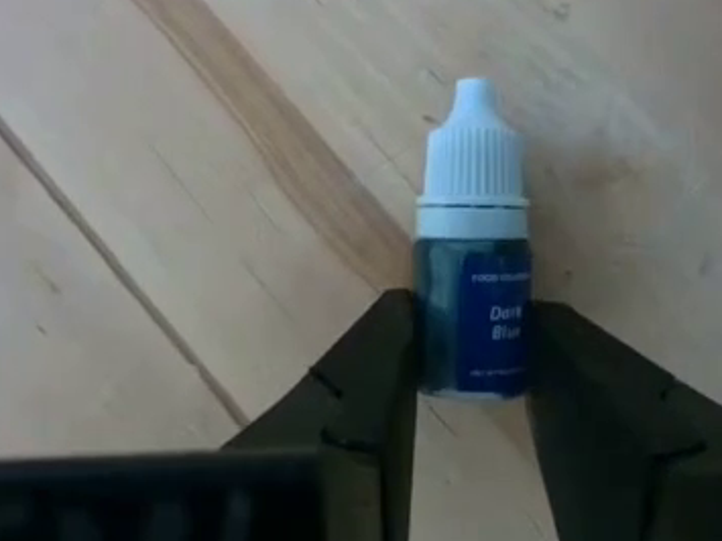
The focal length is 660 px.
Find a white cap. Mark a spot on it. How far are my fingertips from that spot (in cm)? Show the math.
Where the fingertips would meet: at (479, 322), depth ≈ 11.0 cm
White cap: at (474, 204), depth ≈ 9.8 cm
Ahead = object depth - fingertip depth = 9.8 - 11.0 = -1.2 cm
Right of the fingertips ≈ -0.2 cm
Down from the fingertips ≈ -2.0 cm
Distance = √(ahead² + right² + down²) = √((-1.2)² + (-0.2)² + (-2.0)²) = 2.3 cm
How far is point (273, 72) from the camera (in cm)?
11.9
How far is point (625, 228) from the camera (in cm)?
11.1
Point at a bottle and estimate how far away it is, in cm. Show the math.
Location: (474, 249)
Opposite edges: (472, 78), (472, 397)
Apparent size = 397 - 78 = 319 px
Actual size ≈ 4.9 cm
Depth = focal length × actual size / apparent size = 660 × 4.9 / 319 = 10.1 cm
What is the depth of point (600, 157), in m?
0.111
